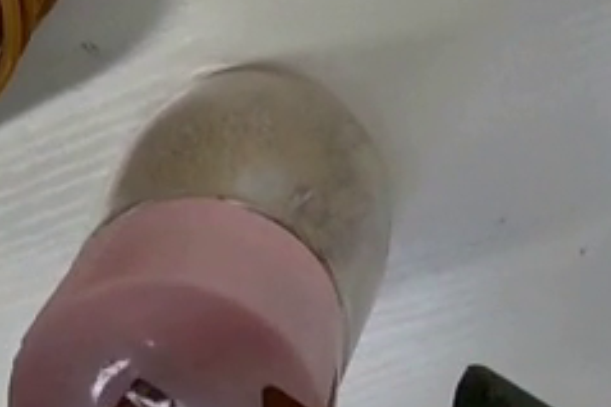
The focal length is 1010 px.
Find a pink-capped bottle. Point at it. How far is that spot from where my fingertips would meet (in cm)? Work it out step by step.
Where the fingertips would meet: at (174, 388), depth ~ 14.9 cm
Pink-capped bottle: at (177, 369), depth ~ 13.6 cm
Forward = object depth - fingertip depth = 13.6 - 14.9 = -1.3 cm
Right of the fingertips ~ 0.1 cm
Down from the fingertips ~ -0.4 cm
Total distance = sqrt(forward**2 + right**2 + down**2) = sqrt((-1.3)**2 + 0.1**2 + (-0.4)**2) = 1.4 cm
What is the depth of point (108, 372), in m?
0.138
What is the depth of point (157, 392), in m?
0.137
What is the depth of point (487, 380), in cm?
13.8
